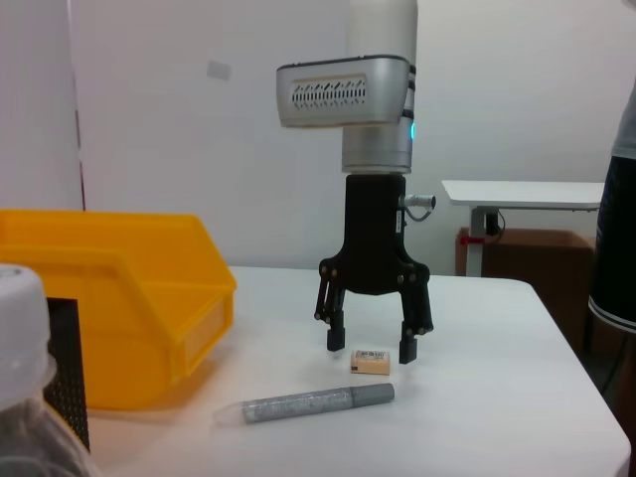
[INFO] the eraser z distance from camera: 48.5 centimetres.
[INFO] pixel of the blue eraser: Not in the image.
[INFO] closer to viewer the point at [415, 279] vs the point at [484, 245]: The point at [415, 279].
